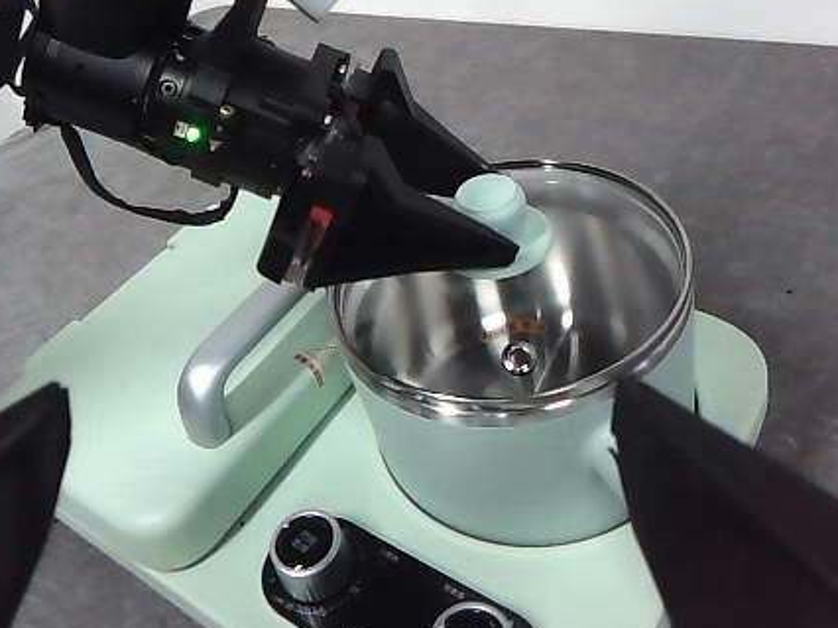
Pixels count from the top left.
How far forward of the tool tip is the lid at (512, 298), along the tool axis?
Roughly 10.4 inches.

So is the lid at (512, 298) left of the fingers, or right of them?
Right.

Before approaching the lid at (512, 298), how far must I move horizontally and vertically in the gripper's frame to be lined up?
3.2 inches to the right / 4.8 inches down.

